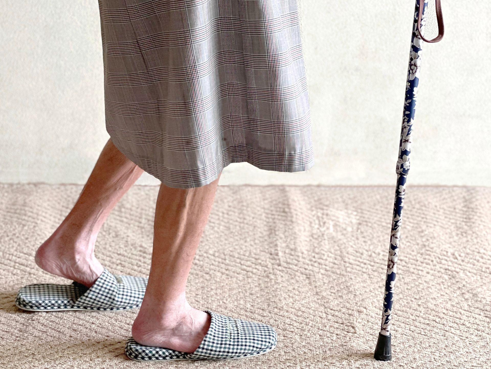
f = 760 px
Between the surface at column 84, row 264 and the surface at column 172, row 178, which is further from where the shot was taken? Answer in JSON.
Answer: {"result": "surface at column 84, row 264"}
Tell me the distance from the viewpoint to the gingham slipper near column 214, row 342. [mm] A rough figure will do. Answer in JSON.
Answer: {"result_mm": 1272}
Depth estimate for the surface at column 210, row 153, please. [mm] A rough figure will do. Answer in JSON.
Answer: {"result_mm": 1109}
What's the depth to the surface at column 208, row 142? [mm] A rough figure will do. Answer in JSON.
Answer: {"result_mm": 1102}
